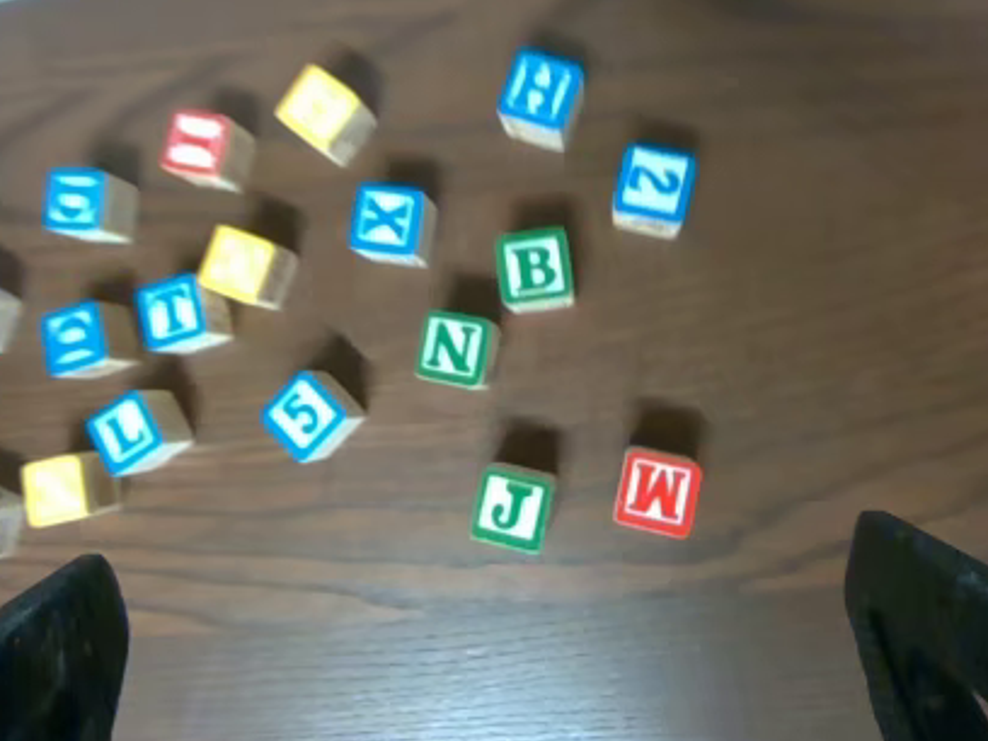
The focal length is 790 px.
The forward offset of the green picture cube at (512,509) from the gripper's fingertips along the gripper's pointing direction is 19 cm.
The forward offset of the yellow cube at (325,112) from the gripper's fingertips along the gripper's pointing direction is 29 cm.
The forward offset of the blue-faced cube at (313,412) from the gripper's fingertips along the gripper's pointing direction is 23 cm.
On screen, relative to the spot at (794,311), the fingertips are lower.
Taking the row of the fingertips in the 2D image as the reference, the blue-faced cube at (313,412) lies above it.
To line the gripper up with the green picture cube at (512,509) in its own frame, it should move 2 cm right and 14 cm down.
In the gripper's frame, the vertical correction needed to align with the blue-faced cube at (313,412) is 11 cm down.
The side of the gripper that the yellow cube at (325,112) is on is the left.
